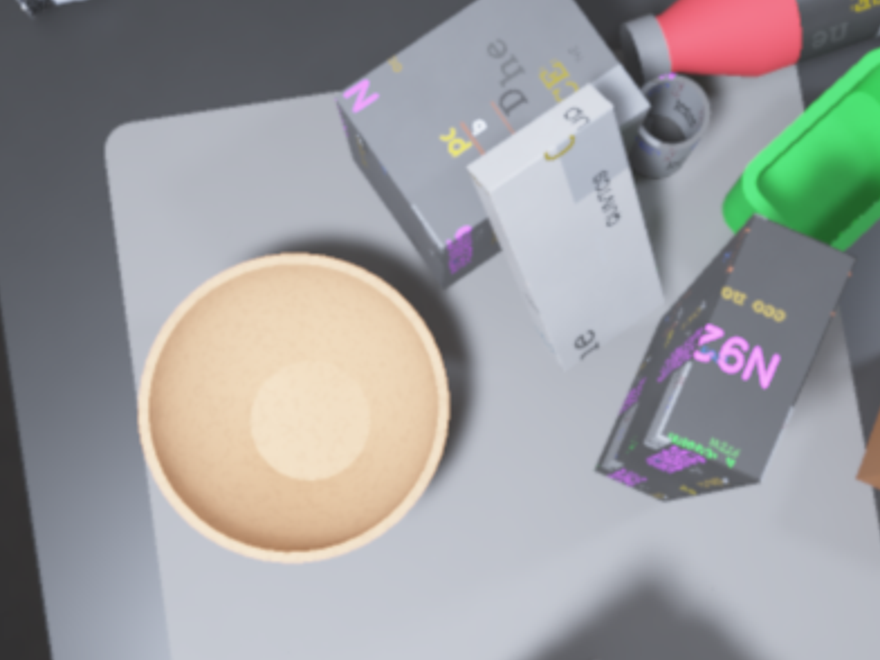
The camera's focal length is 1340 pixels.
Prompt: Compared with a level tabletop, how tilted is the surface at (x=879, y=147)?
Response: 0°

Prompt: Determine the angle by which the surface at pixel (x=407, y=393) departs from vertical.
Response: 32°

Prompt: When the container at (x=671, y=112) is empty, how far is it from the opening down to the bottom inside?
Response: 4.5 cm

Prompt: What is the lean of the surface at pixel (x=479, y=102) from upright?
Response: 90°

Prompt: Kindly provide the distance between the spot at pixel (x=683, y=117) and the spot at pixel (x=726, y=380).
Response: 23.7 cm

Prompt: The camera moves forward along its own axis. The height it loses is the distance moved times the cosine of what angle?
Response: 9°

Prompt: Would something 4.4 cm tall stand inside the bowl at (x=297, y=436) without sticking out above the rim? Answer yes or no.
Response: yes

